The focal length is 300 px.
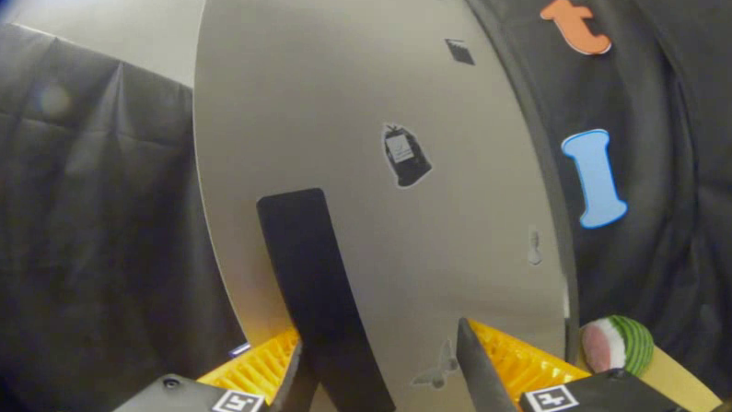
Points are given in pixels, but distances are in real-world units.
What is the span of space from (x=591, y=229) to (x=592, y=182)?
157 mm

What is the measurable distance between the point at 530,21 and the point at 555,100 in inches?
12.85

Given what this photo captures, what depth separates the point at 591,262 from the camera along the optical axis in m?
0.68

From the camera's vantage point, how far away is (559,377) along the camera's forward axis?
0.236 feet

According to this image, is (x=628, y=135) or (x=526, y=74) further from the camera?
(x=526, y=74)

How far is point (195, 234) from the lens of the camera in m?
0.88

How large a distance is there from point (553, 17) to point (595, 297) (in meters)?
1.02

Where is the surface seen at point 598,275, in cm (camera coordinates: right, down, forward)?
(67.5, 23.9, 67.4)

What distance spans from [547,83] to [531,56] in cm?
11.0

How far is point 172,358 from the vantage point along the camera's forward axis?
63.0 centimetres

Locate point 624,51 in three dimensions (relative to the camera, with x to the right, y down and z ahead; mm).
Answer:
(756, -542, 524)

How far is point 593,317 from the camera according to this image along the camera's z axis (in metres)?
0.68

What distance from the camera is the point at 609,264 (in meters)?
0.65

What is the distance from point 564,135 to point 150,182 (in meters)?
1.19

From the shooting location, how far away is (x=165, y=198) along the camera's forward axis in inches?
30.26

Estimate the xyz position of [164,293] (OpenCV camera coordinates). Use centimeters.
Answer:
(-58.6, 28.3, 69.0)

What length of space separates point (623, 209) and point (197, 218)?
1.31m

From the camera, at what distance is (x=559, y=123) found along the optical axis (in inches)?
27.18

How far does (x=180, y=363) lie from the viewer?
0.65 metres
